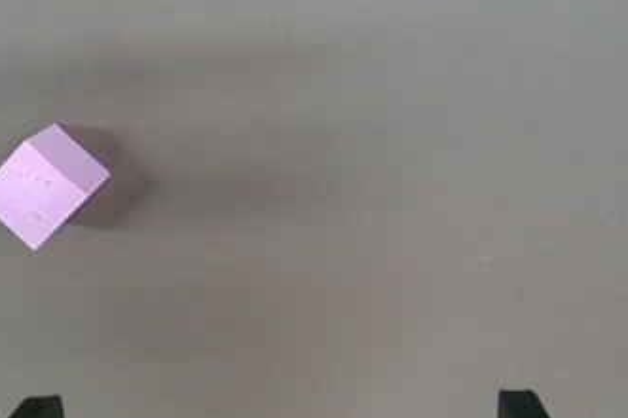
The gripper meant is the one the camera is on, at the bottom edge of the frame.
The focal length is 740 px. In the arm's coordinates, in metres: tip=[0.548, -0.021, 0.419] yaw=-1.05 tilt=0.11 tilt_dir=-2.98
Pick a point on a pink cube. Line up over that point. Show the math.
Pink cube: pixel (46, 181)
Where the gripper would land: (332, 94)
Error right in the picture ≈ -0.208 m
Error up in the picture ≈ -0.051 m
Picture right, in the arm's axes = (cos(yaw), sin(yaw)) = (cos(-1.05), sin(-1.05)) = (0.498, -0.867)
Picture up, in the arm's axes = (-sin(yaw), cos(yaw)) = (0.867, 0.498)
Move = error right × picture right + error up × picture up = -0.208 × (0.498, -0.867) + (-0.051) × (0.867, 0.498) = (-0.148, 0.155) m
Goal = tip + move = (0.548, -0.021) + (-0.148, 0.155) = (0.400, 0.134) m
Length of the move = √((-0.148)² + 0.155²) = 0.214 m
Lined up before the move (within 0.02 m)? 0.214 ≥ 0.02, so no
